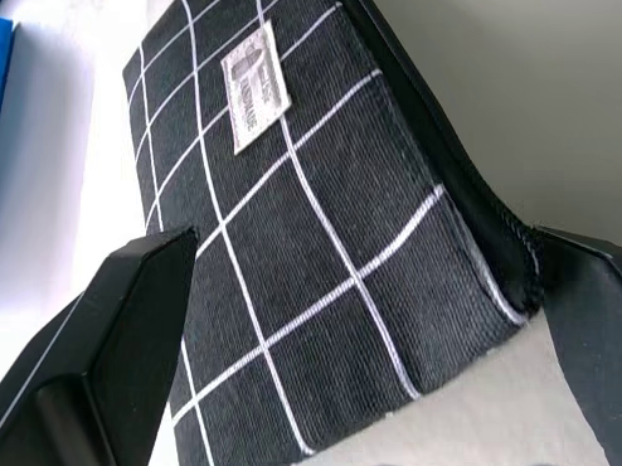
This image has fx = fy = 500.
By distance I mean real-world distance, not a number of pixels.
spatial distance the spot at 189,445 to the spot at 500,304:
11.0 centimetres.
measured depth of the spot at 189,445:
15.5 centimetres.
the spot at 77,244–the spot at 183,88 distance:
13.8 centimetres.
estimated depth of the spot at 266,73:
16.2 centimetres.
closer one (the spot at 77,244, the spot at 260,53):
The spot at 260,53.
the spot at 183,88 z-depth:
20.2 centimetres.
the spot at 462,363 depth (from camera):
10.1 centimetres.
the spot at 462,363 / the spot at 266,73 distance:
10.9 centimetres.
